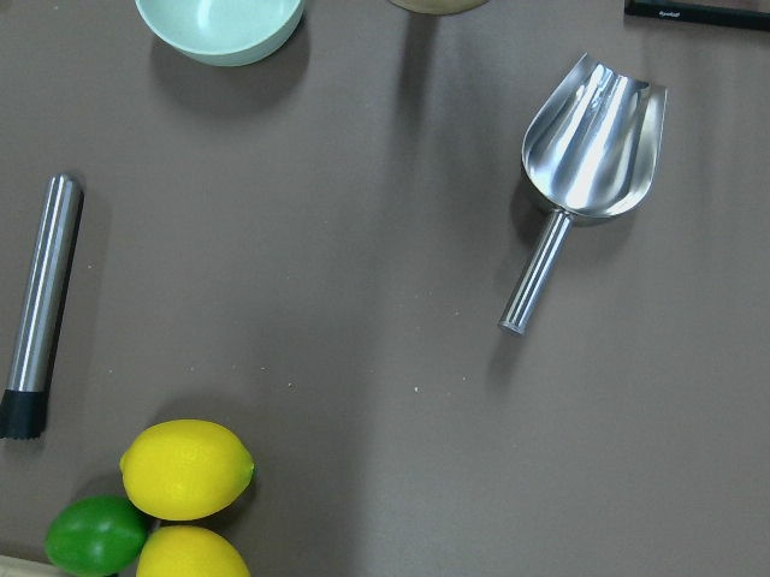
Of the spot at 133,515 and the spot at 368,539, the spot at 133,515 is higher.
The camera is 43 centimeters above the table.
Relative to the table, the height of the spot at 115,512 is 4 centimeters.
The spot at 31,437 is 2 centimeters above the table.
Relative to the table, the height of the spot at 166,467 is 6 centimeters.
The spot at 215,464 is 5 centimeters above the table.
